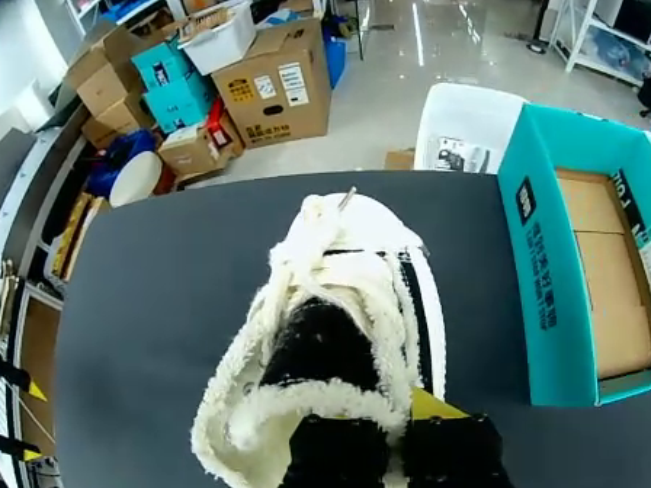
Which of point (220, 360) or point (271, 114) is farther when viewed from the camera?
point (271, 114)

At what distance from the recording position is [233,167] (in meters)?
1.688

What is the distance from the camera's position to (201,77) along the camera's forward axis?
132.1cm

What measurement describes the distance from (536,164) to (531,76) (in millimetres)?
2221

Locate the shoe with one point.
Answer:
[340,321]

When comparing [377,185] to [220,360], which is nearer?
[220,360]

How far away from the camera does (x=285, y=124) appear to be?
5.148 feet

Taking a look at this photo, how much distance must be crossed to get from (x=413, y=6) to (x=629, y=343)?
3.644 metres

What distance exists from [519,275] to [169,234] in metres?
0.562

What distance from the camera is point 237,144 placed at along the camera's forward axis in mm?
1651

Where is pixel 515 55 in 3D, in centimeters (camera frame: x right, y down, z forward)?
(144.2, -162.7, 181.4)

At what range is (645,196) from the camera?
250 mm

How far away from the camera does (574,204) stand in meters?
0.355

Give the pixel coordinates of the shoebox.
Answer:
[602, 278]

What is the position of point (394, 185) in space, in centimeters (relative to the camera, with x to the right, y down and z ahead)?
(10.1, -8.9, 44.3)

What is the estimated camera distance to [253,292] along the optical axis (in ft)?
1.345

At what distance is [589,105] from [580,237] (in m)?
2.120

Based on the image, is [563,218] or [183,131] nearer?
[563,218]

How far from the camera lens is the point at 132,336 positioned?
0.429m
